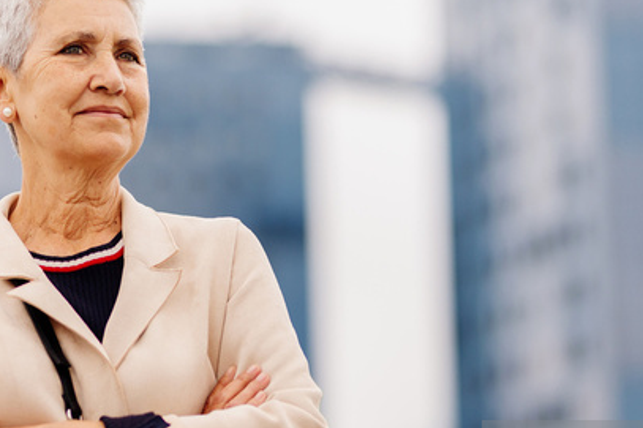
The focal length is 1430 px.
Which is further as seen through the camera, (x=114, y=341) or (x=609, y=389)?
(x=609, y=389)

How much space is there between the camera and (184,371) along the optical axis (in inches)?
108

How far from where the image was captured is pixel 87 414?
266 cm

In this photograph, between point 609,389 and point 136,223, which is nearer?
point 136,223

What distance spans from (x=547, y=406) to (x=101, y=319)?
71526 mm

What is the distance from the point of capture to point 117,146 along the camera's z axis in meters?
2.81

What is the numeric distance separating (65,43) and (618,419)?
201ft

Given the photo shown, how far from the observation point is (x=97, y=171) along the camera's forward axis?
113 inches

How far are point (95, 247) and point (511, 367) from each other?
7757cm

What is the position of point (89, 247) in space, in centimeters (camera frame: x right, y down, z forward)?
(-48, 7, 292)

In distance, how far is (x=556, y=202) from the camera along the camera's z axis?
71.9 meters

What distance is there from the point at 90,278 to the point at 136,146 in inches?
11.2

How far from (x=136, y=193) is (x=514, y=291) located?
2144cm

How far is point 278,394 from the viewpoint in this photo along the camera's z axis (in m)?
2.75

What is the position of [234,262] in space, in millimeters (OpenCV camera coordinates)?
(-181, 102, 2972)

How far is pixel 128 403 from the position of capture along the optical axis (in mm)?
2669

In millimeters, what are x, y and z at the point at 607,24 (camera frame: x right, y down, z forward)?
(13292, -8829, 67648)

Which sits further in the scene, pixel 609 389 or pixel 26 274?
pixel 609 389

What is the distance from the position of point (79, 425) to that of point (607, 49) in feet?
217

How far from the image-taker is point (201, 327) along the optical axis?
2.84 metres

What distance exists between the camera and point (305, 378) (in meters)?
2.82
